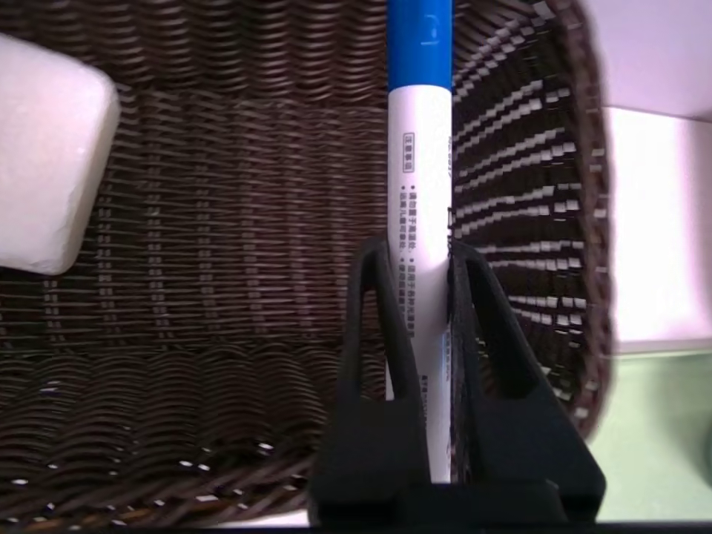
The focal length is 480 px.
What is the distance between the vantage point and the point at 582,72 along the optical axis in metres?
0.184

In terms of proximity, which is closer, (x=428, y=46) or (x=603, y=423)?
(x=428, y=46)

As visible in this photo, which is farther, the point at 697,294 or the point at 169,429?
the point at 697,294

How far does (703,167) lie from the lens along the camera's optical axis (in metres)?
0.339

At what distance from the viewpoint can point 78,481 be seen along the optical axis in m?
0.141

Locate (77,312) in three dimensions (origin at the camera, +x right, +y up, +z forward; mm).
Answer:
(-127, -21, 225)

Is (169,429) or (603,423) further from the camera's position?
(603,423)

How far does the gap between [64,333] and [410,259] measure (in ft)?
0.605

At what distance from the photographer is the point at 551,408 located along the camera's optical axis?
7.5 centimetres

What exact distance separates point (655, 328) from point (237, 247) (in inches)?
10.81

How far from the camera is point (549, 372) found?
19.0 centimetres

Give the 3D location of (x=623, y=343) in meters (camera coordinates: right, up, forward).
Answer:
(0.174, -0.049, 0.299)

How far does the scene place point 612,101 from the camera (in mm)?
319

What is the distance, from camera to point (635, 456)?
0.292 meters

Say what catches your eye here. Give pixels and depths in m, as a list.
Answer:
- marker (418, 171): 0.110 m

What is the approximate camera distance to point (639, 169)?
32.4 cm

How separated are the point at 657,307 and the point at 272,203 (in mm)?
264
